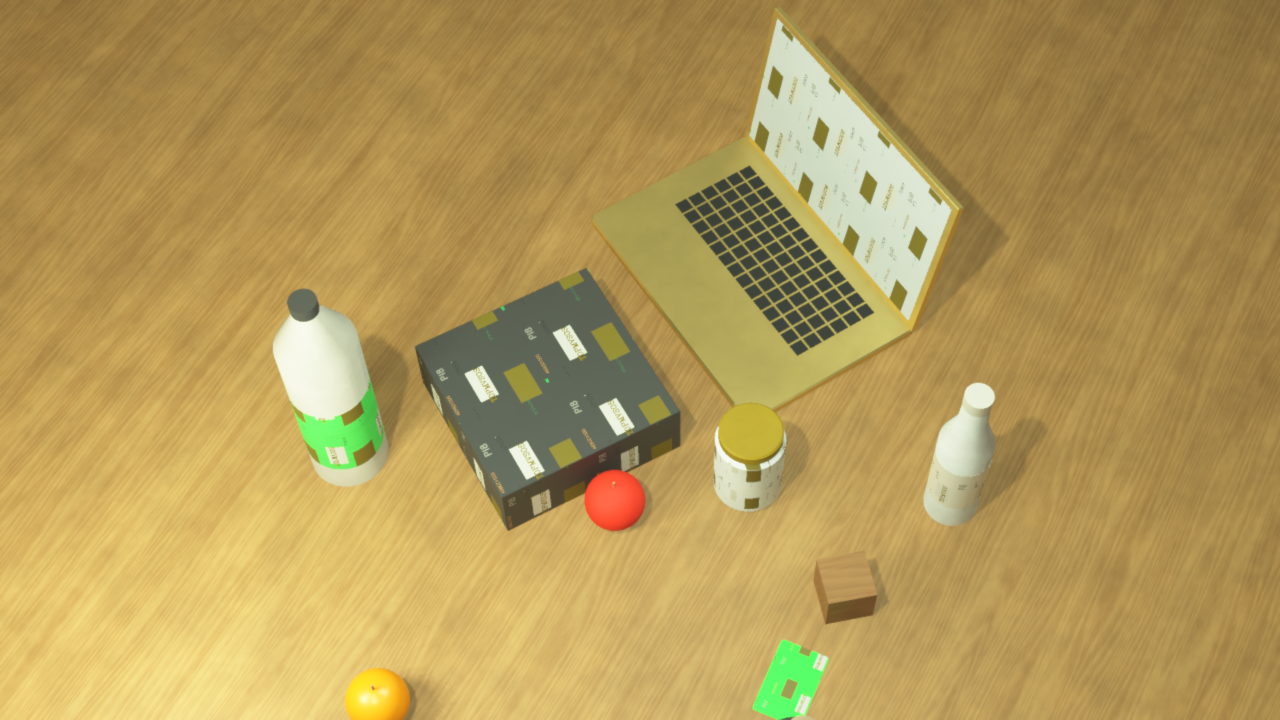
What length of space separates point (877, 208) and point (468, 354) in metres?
0.501

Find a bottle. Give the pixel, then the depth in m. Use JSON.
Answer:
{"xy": [330, 391], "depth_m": 1.870}

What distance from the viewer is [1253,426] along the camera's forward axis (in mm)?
2062

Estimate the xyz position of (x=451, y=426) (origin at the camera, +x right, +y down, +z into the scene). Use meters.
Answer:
(-0.215, 0.076, 2.055)

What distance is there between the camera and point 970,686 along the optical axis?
190.2 centimetres

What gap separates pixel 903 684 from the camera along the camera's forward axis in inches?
74.97

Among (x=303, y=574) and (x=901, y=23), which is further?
(x=901, y=23)

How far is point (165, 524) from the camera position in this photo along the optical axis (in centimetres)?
202.1

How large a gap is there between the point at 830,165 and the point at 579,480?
0.488 metres

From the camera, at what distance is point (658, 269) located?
2.178m

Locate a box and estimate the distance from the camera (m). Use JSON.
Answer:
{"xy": [548, 397], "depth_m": 2.005}

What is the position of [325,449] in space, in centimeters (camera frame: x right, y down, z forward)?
(-34.4, 9.8, 197.2)

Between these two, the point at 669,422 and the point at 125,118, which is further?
the point at 125,118

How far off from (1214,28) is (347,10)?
3.782 feet

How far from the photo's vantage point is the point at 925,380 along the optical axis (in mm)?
2102

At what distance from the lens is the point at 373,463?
2.027 meters

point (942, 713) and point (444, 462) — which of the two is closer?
point (942, 713)

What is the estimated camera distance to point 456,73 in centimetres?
236.4

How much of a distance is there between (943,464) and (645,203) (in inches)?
21.41
